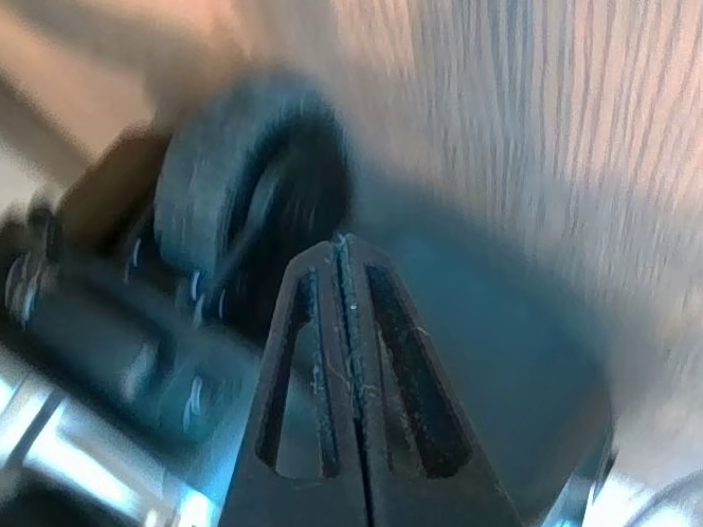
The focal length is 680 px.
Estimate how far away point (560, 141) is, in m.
0.332
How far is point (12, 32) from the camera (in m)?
0.740
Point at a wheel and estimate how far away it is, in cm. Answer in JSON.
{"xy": [265, 125], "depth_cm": 39.3}
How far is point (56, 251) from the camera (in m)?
0.412
